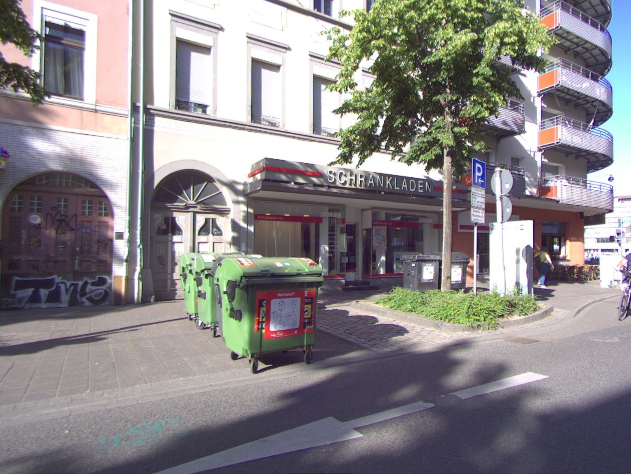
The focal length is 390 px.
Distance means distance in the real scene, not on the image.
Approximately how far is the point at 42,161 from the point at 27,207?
47.0 inches

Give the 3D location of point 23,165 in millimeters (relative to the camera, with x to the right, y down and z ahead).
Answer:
(-7241, -1696, 9757)

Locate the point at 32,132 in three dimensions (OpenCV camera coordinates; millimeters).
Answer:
(-7070, -2504, 9835)

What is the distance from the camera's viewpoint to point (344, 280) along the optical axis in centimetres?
1468

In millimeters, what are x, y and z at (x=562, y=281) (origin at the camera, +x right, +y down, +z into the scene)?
(11327, 1978, 17633)

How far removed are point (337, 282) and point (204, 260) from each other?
7.87 meters

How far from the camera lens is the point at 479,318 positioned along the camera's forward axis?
26.3 feet

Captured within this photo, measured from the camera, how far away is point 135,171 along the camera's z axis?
11054mm

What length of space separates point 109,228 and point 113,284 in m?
1.49

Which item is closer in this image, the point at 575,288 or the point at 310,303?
the point at 310,303

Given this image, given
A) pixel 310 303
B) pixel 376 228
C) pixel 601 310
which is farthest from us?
pixel 376 228

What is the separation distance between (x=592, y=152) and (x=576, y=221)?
3876mm

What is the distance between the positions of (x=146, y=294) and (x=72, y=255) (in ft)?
6.97

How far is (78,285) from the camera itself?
10.5 metres

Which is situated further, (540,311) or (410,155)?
(410,155)

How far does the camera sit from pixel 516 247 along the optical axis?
12.0 metres

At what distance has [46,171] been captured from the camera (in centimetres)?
1021

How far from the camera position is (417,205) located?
15.8m

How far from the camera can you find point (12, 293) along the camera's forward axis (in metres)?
9.82

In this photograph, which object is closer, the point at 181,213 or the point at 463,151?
the point at 463,151

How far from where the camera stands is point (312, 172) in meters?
12.3

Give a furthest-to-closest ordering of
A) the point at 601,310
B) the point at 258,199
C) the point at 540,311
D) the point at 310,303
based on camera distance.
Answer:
the point at 258,199, the point at 601,310, the point at 540,311, the point at 310,303

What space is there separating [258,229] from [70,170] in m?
6.69
